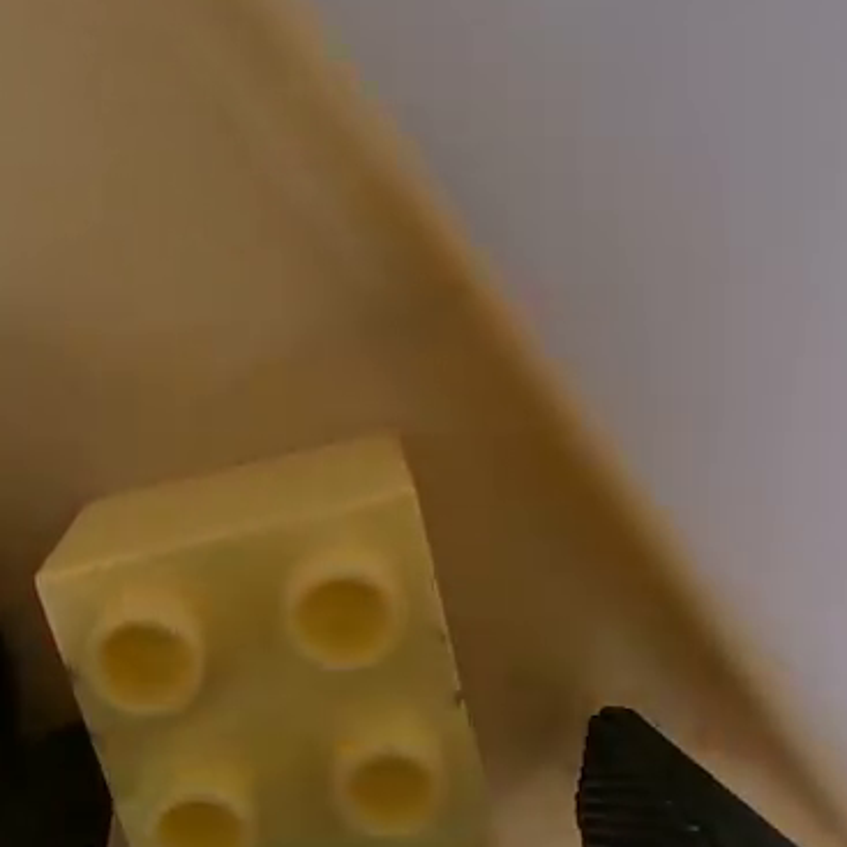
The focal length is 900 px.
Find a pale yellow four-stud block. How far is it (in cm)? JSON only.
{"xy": [273, 677], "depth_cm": 7.5}
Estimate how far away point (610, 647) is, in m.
0.098
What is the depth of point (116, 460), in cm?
9.1
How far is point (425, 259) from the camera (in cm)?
8.7
